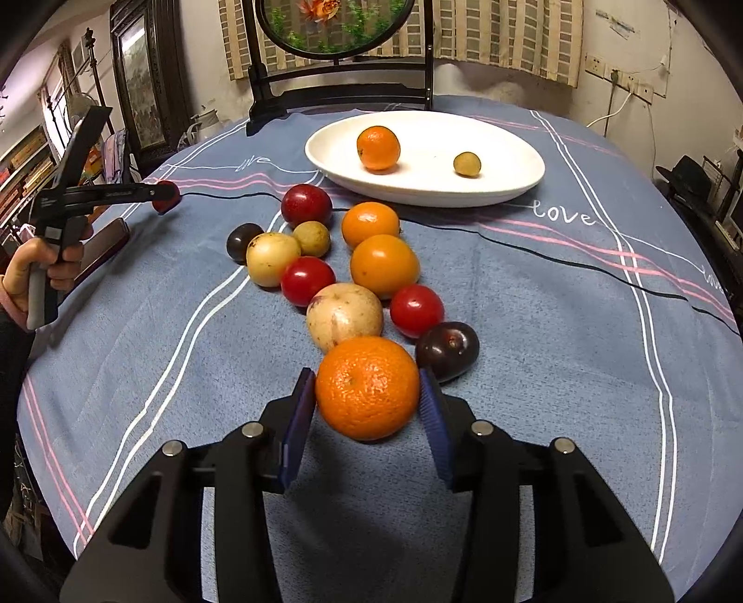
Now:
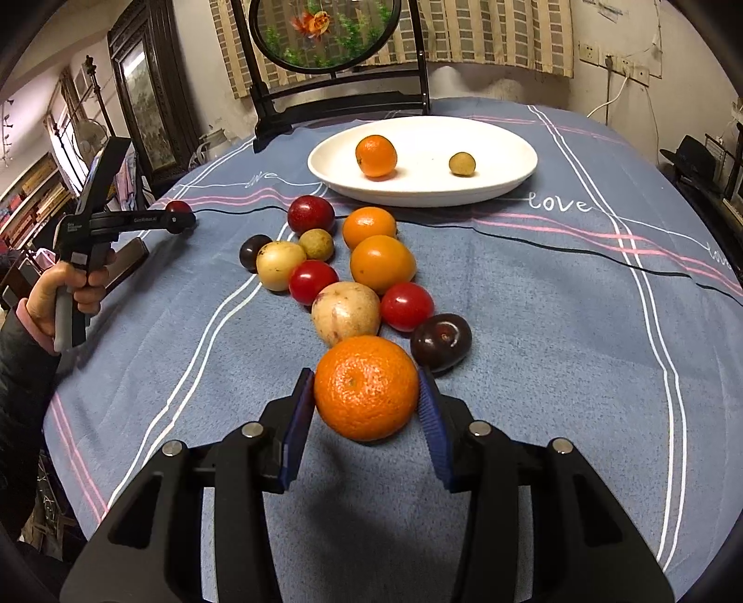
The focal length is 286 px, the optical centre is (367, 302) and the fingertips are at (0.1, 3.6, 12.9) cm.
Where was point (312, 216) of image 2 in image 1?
[308, 207]
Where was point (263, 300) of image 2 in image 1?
[252, 296]
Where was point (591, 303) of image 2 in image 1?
[593, 320]
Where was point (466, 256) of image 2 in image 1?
[471, 263]
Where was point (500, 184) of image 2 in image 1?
[508, 190]
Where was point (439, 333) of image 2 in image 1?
[447, 339]
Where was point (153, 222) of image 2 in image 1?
[128, 196]
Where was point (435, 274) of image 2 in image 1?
[438, 280]
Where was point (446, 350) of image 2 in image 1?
[452, 357]
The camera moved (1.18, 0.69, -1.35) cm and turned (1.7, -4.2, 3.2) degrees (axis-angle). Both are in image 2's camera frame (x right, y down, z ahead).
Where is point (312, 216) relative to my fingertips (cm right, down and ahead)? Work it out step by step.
Same point in image 1: (308, 207)
Lens distortion: small
Without the rotation = (308, 207) rotated by (-1.7, 4.2, -3.2) degrees = (325, 220)
Parallax in x = 325 - 312 = 13 px
Pixels from centre = 325 - 367 = -42 px
Depth = (focal length * move right - pixels from centre * move ahead) / parallax = (286 * 1.18 - (-42) * (-1.35)) / 13 = (337.48 - 56.7) / 13 = 280.78 / 13 = 21.6 cm
Right of the camera ~ -4.4 cm
Down from the camera ~ -6.8 cm
Offset = (right, down, depth) - fingertips = (-4.4, -6.8, 21.6) - (0.1, 3.6, 12.9) = (-4.5, -10.4, 8.7) cm
Is that point where the fingertips would close? no
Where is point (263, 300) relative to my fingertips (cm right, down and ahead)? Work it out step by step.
Same point in image 1: (252, 296)
Lens distortion: too large to triangulate
Estimated depth ~ 19.8 cm
Right of the camera ~ -7.5 cm
Down from the camera ~ -0.2 cm
Offset = (right, down, depth) - fingertips = (-7.5, -0.2, 19.8) - (0.1, 3.6, 12.9) = (-7.6, -3.8, 6.9) cm
Is that point where the fingertips would close? no
